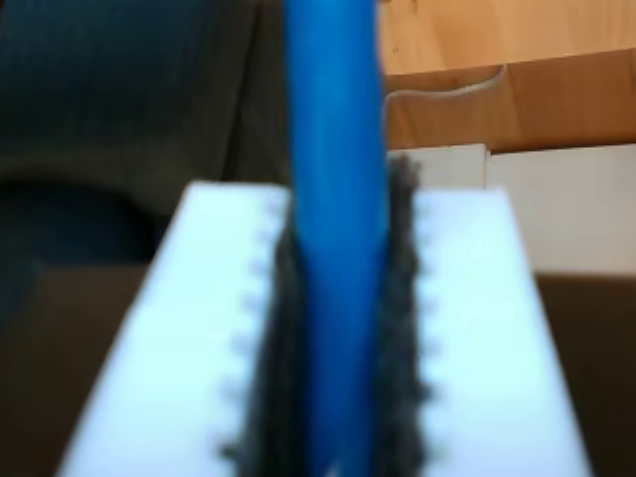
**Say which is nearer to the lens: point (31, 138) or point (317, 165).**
Point (317, 165) is closer to the camera.

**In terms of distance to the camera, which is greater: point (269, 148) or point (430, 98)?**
The farther one is point (430, 98).

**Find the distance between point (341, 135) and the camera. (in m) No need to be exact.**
0.1 m from the camera.

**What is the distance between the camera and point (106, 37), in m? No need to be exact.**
Approximately 1.2 m.

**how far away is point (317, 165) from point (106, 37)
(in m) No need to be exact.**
Best guess: 1.2 m.

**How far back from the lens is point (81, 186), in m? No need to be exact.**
1.2 m, roughly.

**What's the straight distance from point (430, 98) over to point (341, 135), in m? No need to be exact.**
Around 2.3 m, point to point.

